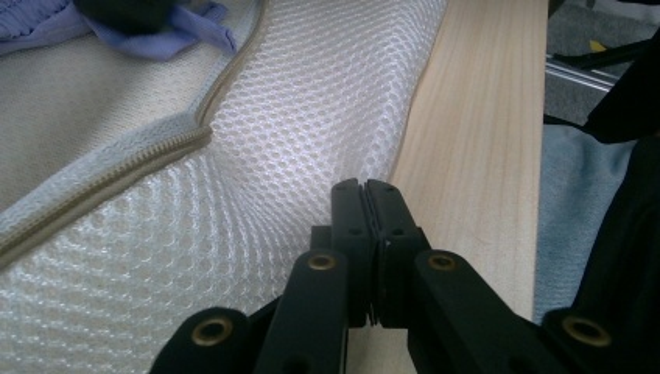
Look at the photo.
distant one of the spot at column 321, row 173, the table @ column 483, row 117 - the table @ column 483, row 117
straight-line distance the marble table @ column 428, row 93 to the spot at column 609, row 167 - not in view
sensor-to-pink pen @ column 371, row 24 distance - not found
